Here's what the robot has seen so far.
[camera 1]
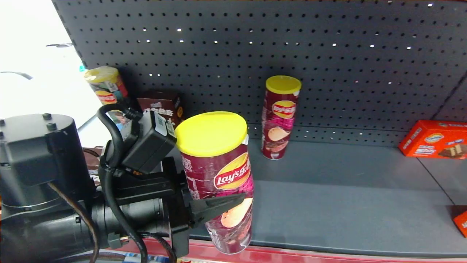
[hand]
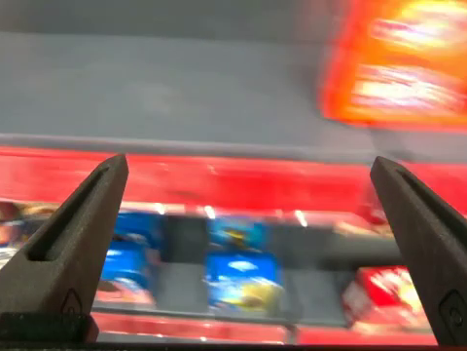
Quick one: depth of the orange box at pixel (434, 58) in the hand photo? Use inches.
6.8
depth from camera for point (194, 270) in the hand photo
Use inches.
22.2
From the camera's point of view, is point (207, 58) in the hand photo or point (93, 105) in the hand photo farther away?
point (207, 58) in the hand photo
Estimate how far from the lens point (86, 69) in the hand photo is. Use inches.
10.2
